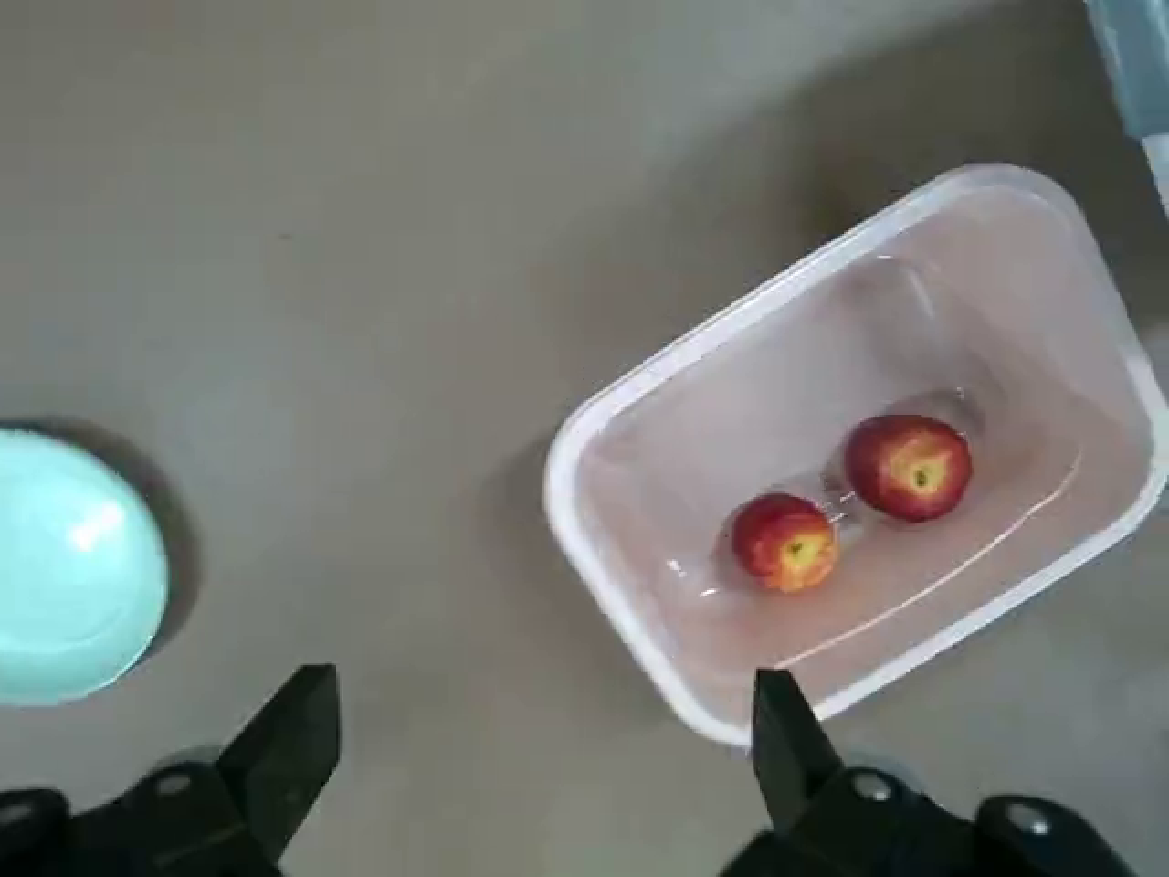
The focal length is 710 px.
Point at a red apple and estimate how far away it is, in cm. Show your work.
Location: (906, 461)
Edge pixels: (908, 415), (908, 521)
Size in the image = 521 − 415 = 106 px
Real size ≈ 7.4 cm
Depth = focal length × real size / size in the image = 710 × 7.4 / 106 = 49.6 cm
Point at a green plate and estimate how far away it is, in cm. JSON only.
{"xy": [83, 556], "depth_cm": 50.6}
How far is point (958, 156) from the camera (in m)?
0.498
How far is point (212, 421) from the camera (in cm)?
50.2
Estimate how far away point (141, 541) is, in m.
0.499
